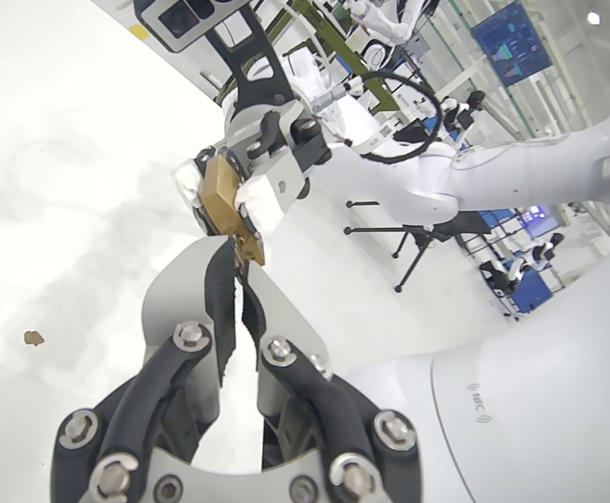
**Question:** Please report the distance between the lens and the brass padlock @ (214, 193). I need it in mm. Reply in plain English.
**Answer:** The depth at the brass padlock @ (214, 193) is 122 millimeters.

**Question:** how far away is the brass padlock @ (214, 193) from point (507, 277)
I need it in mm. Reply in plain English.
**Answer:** Measured in 3D, the distance from point (507, 277) to the brass padlock @ (214, 193) is 5800 millimeters.

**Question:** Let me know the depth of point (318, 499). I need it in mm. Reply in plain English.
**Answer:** From the lens, point (318, 499) is about 57 millimeters away.

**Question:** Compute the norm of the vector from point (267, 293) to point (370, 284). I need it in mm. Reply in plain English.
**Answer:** The real-world distance between point (267, 293) and point (370, 284) is approximately 2427 millimeters.

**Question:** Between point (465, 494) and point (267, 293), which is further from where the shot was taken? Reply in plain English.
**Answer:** Of the two, point (267, 293) and point (465, 494), the farther is point (465, 494).

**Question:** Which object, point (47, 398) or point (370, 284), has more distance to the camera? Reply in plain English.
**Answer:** Seen from the camera, of point (47, 398) and point (370, 284) the further one is point (370, 284).

